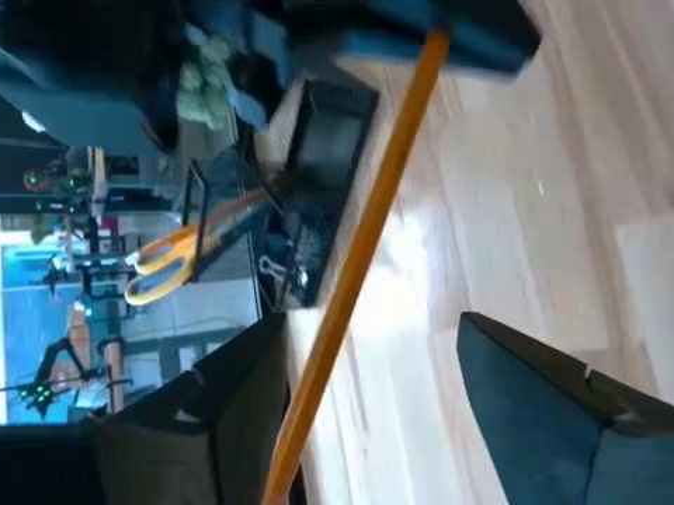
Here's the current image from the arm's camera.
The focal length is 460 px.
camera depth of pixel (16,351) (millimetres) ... 3247
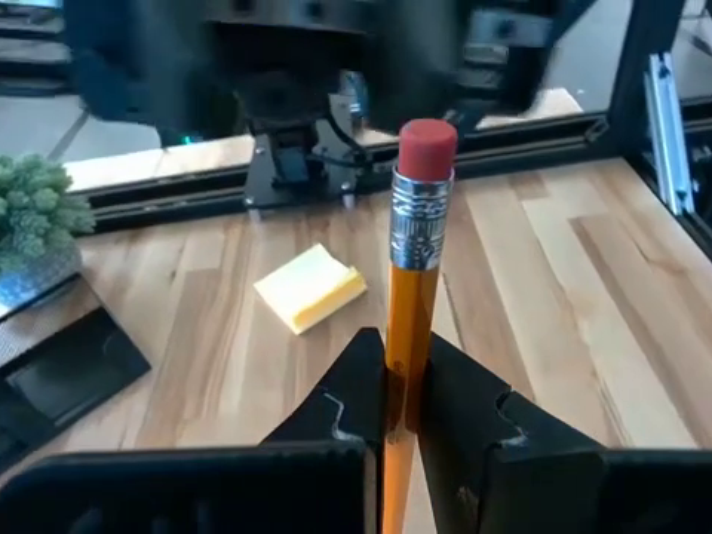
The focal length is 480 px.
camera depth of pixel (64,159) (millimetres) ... 2630
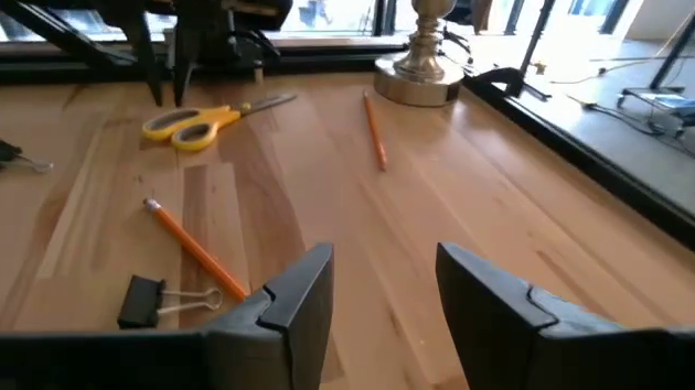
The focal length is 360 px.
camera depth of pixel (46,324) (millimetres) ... 209
